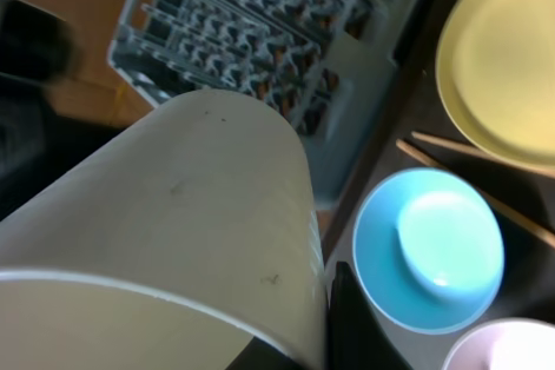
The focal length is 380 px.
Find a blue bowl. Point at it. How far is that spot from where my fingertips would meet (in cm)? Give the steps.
Where the fingertips would meet: at (316, 296), depth ~ 9.5 cm
Blue bowl: at (427, 242), depth ~ 32.6 cm
Ahead = object depth - fingertip depth = 32.6 - 9.5 = 23.1 cm
Right of the fingertips ~ 9.4 cm
Down from the fingertips ~ 3.8 cm
Straight-line distance = sqrt(ahead**2 + right**2 + down**2) = sqrt(23.1**2 + 9.4**2 + 3.8**2) = 25.2 cm
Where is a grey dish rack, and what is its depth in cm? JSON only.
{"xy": [269, 22], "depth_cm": 50.0}
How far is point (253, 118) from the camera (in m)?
0.118
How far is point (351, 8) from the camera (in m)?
0.311
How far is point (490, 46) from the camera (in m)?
0.323
